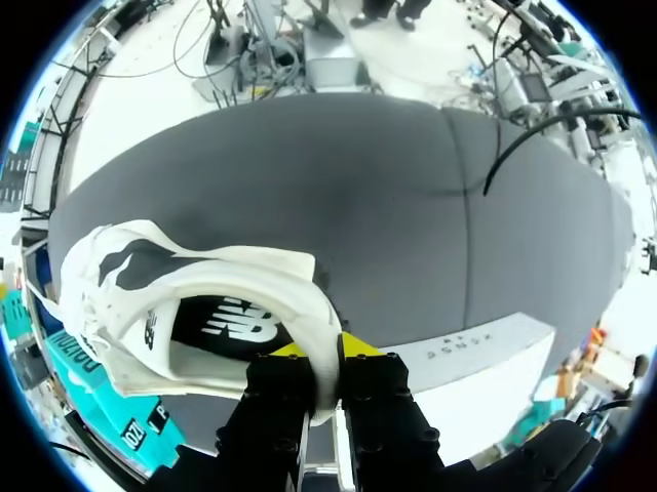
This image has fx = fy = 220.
Along the camera's viewing axis, the point at 182,181 is 0.25 m out.
The point at 379,366 is at a depth of 0.08 m.
The distance from the point at 182,181 to the point at 379,366 is 0.33 m.
Seen from the camera, the point at 495,163 lies at a depth of 0.27 m.
In camera coordinates, the point at 224,132 has a depth of 0.25 m.
Looking at the point at 420,207 and the point at 273,90, the one further back is the point at 273,90.
Seen from the camera, the point at 366,399 lies at a depth of 0.06 m.
The real-world distance between the point at 366,399 and the point at 495,163 is approximately 0.39 m.
